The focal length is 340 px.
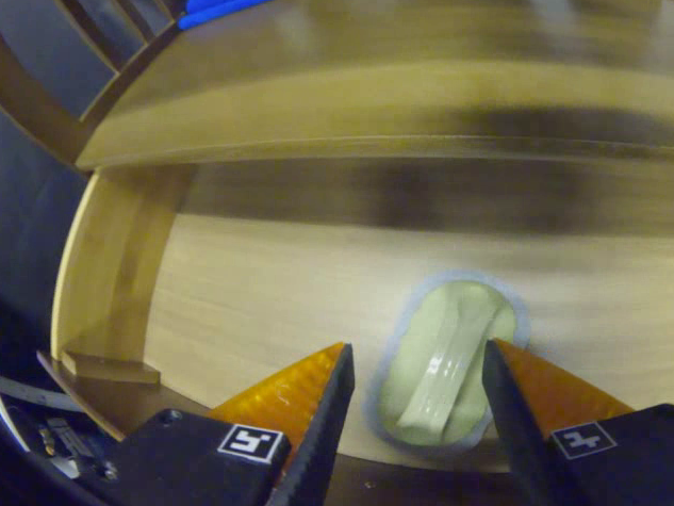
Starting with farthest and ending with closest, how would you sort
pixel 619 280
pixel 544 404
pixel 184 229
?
1. pixel 184 229
2. pixel 619 280
3. pixel 544 404

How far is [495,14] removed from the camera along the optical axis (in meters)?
0.128

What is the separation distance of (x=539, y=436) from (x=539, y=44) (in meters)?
0.181

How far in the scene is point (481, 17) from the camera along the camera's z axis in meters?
0.130

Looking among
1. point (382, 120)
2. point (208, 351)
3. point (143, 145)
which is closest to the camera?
point (382, 120)

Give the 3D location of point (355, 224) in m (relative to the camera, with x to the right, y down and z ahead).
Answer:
(0.013, -0.023, 0.245)

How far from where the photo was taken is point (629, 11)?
3.72 inches

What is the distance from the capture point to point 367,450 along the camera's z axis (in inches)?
7.69

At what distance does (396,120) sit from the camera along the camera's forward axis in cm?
12.2

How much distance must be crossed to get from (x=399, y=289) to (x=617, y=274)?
0.476 ft

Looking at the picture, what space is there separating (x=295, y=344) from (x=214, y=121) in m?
0.171

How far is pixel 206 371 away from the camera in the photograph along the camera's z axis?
0.843 ft

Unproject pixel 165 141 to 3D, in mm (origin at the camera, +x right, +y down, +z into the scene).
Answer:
(-112, -73, 184)

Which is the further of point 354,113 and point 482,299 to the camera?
point 482,299

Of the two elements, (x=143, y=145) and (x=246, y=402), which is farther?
(x=143, y=145)

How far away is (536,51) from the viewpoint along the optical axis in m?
0.109

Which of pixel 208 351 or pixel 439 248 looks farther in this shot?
pixel 208 351

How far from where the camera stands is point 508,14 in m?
0.125

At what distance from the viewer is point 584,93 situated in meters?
0.094

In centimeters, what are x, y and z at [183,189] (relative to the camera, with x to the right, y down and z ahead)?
(-16.2, -6.7, 32.2)

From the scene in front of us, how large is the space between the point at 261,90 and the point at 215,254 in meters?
0.168

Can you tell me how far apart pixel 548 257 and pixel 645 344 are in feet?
0.329

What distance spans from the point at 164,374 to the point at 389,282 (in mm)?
239
